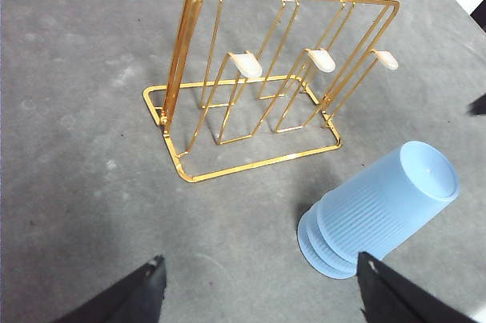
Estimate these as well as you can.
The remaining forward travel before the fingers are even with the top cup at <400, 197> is 156 mm.
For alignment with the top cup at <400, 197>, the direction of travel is right.
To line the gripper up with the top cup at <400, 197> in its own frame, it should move 107 mm right and 44 mm down.
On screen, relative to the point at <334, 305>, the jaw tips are higher.
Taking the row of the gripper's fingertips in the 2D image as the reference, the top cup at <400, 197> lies above it.
